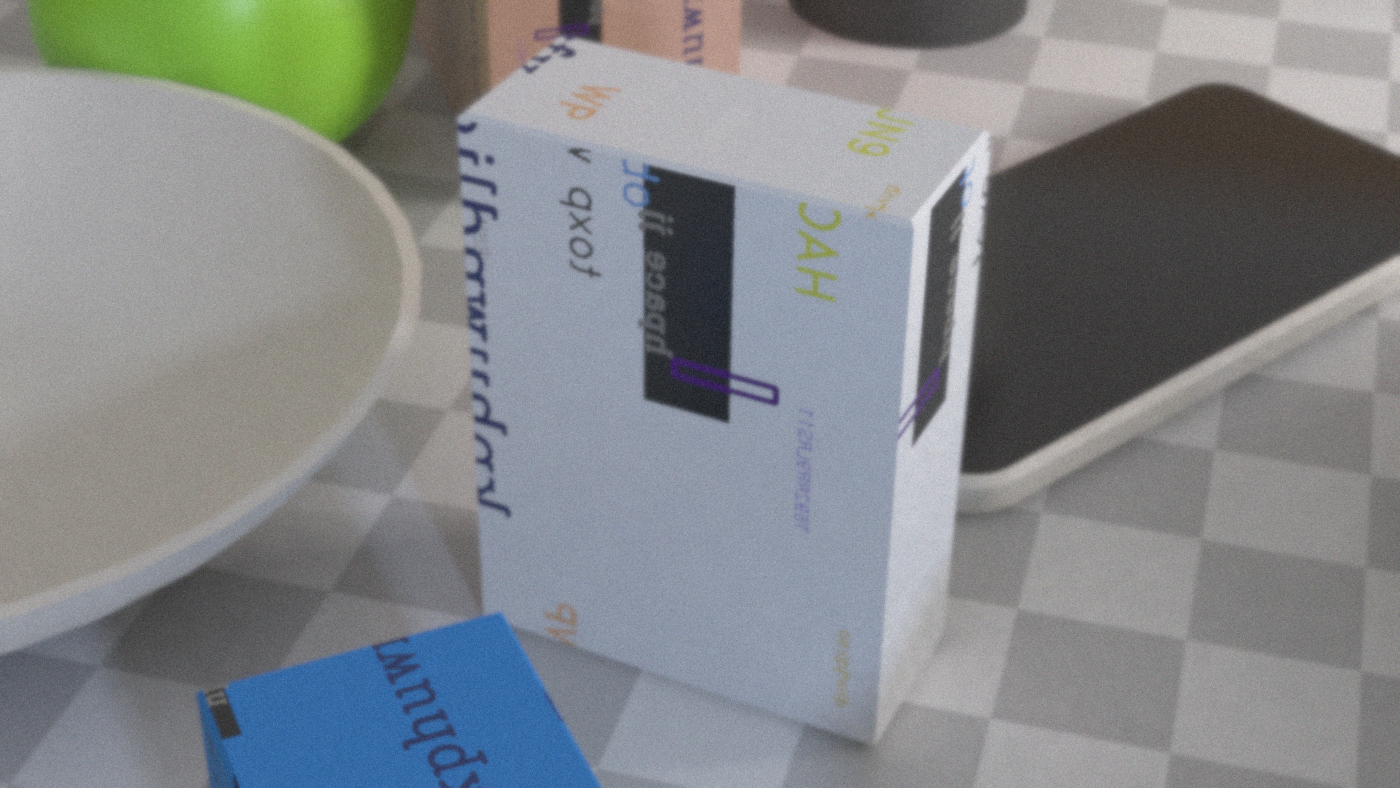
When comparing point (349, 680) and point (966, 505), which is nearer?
point (349, 680)

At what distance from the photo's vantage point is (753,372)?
1.012 feet

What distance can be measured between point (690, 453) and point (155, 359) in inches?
5.33

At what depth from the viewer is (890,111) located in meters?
0.310

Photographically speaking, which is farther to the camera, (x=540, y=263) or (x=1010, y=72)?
(x=1010, y=72)

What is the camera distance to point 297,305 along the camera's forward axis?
0.404 m

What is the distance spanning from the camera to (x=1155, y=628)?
0.359 meters

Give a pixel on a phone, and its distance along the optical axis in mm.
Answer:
(1160, 274), 434 mm

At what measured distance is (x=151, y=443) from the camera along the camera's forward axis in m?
0.391

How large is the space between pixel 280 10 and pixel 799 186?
178mm

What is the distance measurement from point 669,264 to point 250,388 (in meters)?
0.119

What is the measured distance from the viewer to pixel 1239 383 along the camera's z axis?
0.418 m

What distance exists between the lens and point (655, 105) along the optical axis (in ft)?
1.019

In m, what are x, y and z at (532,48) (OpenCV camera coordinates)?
(-0.034, -0.070, 0.453)

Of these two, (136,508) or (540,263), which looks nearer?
(540,263)

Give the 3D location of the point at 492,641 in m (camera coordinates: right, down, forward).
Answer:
(-0.027, 0.032, 0.294)

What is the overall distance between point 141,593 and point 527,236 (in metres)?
0.077

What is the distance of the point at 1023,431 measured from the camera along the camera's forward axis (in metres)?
0.390
